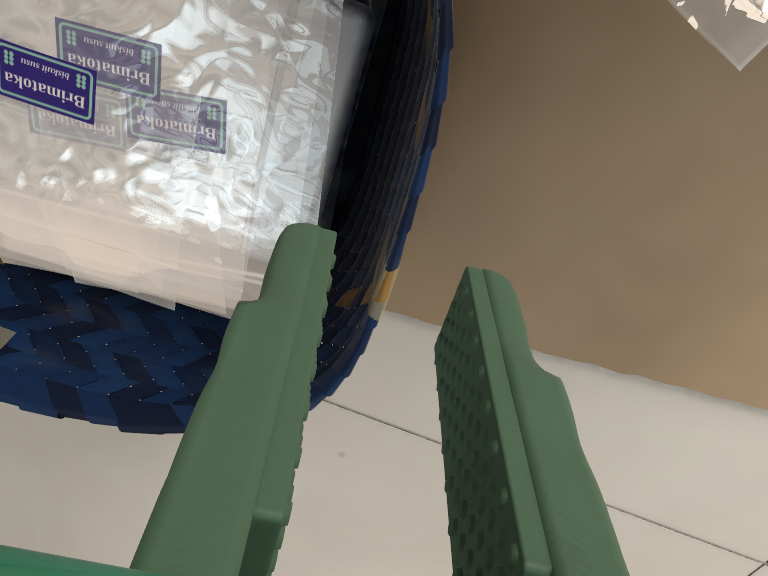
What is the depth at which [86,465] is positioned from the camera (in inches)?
18.77

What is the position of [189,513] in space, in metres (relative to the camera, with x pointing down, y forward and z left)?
(0.022, 0.064, 0.019)

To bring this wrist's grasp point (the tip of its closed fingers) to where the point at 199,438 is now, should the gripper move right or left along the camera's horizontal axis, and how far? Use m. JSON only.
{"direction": "left", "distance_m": 0.022}

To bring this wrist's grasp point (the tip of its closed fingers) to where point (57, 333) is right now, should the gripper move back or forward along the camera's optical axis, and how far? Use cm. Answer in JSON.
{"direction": "forward", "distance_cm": 13.6}

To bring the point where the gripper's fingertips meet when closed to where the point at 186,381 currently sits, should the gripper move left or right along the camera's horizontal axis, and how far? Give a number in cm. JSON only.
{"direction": "left", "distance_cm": 8.7}

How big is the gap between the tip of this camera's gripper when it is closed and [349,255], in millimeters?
156

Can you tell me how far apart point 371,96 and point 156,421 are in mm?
172

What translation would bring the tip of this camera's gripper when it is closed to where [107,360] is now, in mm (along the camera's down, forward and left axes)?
(38, 132, 122)

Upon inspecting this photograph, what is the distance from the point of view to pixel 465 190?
1.060ft

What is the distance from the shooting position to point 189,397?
0.27 m

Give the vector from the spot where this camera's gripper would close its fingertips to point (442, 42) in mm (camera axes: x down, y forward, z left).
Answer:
(-57, 19, -14)

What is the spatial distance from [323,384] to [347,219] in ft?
0.35

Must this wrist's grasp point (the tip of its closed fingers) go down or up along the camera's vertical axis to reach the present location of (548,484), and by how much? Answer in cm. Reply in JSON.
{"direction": "down", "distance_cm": 3.1}

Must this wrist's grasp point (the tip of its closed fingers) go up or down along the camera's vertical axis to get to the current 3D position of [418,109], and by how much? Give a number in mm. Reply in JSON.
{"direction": "up", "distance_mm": 57}

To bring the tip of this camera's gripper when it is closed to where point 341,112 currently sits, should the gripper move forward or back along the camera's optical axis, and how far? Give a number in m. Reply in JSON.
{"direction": "forward", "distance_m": 0.075}

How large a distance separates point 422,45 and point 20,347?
20.8cm

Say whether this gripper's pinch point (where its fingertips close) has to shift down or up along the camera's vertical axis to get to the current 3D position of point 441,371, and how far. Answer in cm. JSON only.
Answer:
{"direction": "down", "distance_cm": 2.3}

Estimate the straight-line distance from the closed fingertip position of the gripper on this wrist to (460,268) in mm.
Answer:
206

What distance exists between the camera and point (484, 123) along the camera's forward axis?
0.30 m

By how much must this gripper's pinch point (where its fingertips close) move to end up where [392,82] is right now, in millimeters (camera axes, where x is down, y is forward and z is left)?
(-83, 132, -3)
